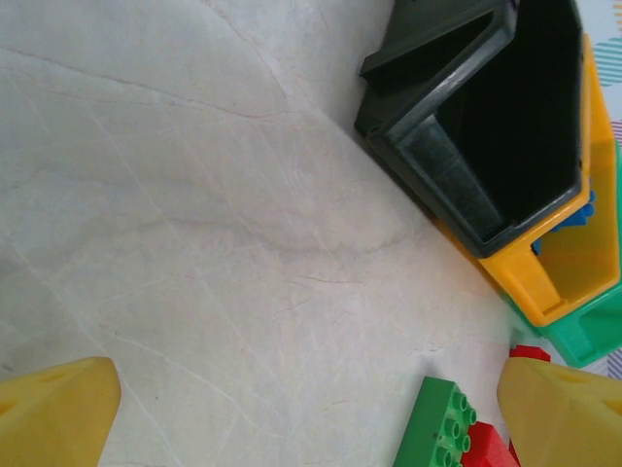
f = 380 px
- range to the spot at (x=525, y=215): 218 millimetres.
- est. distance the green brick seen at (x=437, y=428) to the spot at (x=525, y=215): 129 millimetres.
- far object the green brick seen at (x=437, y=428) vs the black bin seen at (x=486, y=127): The black bin.
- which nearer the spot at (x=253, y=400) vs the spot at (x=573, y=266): The spot at (x=253, y=400).
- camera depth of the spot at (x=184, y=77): 136 millimetres.
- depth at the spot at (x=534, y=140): 239 millimetres.
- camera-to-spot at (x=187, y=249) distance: 131 millimetres.
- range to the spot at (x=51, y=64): 107 millimetres.
